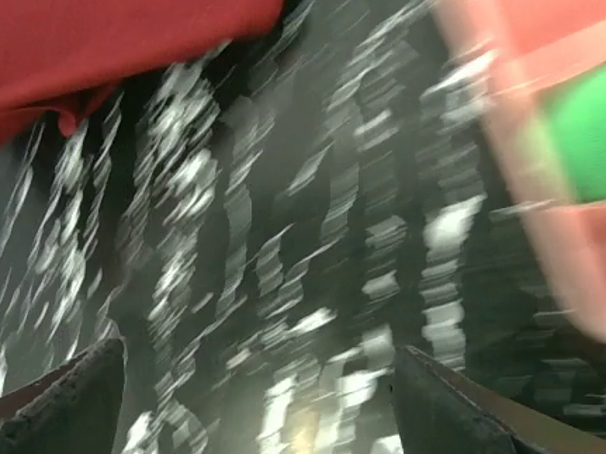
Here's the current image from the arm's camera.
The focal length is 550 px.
Q: Sideways adjustment for the cloth at (65, 23)? No need to be exact. Spell it out.
A: left: fifteen centimetres
Q: fingertips to the cloth at (65, 23), forward component along the gripper's pointing direction only? No need to be exact. Spell it out.
A: thirty-six centimetres
